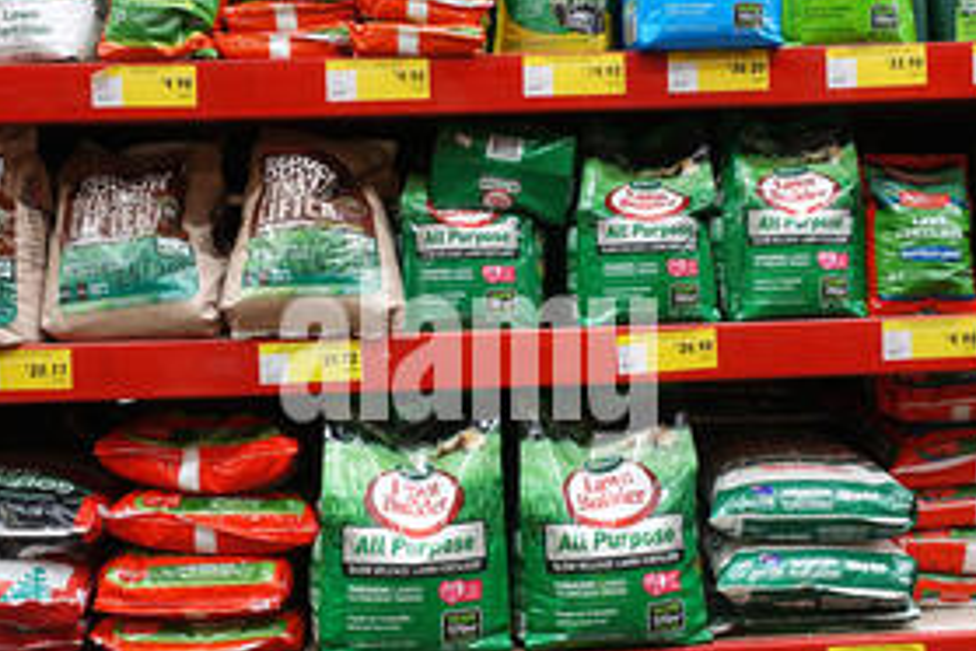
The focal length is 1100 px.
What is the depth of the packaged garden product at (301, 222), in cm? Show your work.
Opposite edges: (301, 134), (301, 338)
Actual size ≈ 33.3 cm
Size in pixels = 338 - 134 = 204 px
Depth = focal length · actual size / size in pixels = 1100 · 33.3 / 204 = 179.6 cm
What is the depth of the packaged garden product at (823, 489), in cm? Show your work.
Opposite edges: (705, 494), (914, 494)
Actual size ≈ 35.2 cm
Size in pixels = 914 - 705 = 209 px
Depth = focal length · actual size / size in pixels = 1100 · 35.2 / 209 = 185.3 cm
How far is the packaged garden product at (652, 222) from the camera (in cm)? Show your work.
Opposite edges: (661, 123), (661, 322)
Actual size ≈ 33.5 cm
Size in pixels = 322 - 123 = 199 px
Depth = focal length · actual size / size in pixels = 1100 · 33.5 / 199 = 185.2 cm
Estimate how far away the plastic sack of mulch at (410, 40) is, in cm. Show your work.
Opposite edges: (350, 39), (487, 41)
Actual size ≈ 21.8 cm
Size in pixels = √((487 - 350)² + (41 - 39)²) = 137 px
Depth = focal length · actual size / size in pixels = 1100 · 21.8 / 137 = 175.0 cm
